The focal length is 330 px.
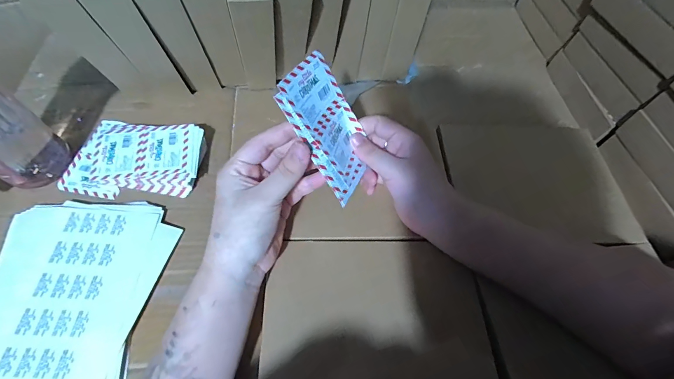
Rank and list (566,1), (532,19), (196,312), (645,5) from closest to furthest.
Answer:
(196,312) < (645,5) < (566,1) < (532,19)

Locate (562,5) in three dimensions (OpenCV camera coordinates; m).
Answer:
(0.361, -0.295, 0.521)

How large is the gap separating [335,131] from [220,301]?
0.573 feet

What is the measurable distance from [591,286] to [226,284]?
0.306m

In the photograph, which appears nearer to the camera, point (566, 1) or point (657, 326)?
point (657, 326)

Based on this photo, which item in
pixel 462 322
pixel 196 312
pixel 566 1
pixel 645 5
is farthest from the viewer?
pixel 566 1

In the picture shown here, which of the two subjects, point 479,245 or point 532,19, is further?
point 532,19

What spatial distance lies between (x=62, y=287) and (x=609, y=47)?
2.321 feet

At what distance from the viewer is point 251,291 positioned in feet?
0.897

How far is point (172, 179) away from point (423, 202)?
0.278 metres

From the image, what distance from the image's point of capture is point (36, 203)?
36.9 cm

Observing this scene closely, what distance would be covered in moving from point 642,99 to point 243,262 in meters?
0.506

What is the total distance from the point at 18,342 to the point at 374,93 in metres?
0.494

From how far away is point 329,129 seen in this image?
29.5 cm

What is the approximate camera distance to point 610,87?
0.445 m

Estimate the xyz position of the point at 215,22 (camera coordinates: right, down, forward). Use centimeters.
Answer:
(-16.3, -22.4, 43.7)

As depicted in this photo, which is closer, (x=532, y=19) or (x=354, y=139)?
(x=354, y=139)

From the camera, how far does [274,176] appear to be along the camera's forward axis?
0.855 ft

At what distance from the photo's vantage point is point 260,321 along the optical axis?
0.294 m

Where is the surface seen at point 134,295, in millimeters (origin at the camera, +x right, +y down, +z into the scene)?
(-201, 105, 323)

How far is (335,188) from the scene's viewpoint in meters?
0.279

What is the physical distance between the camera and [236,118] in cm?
46.6

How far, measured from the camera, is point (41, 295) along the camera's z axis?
314mm
